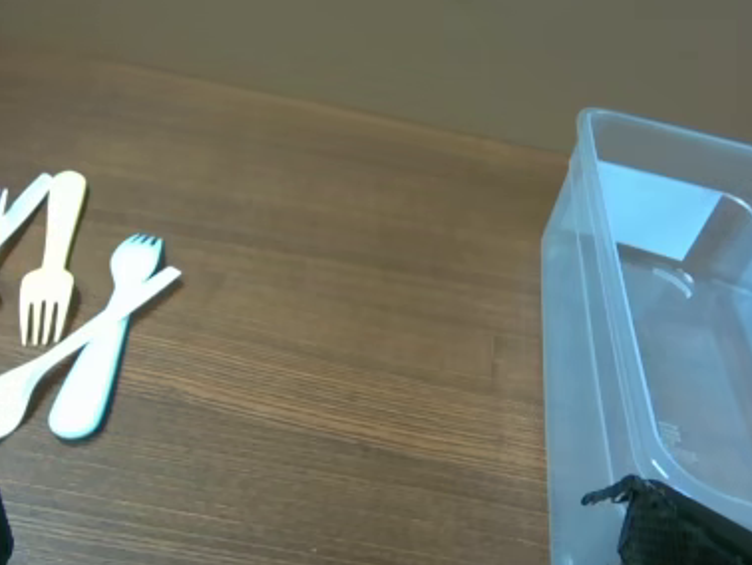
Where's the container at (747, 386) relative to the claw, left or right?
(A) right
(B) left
A
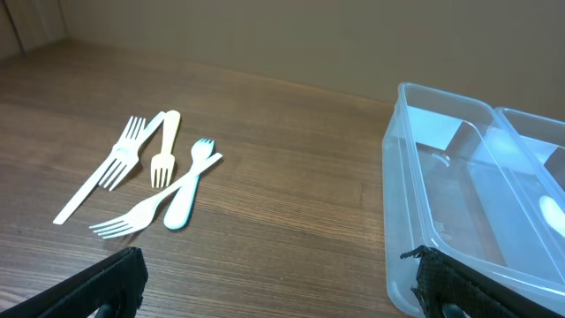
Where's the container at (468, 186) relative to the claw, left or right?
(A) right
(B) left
A
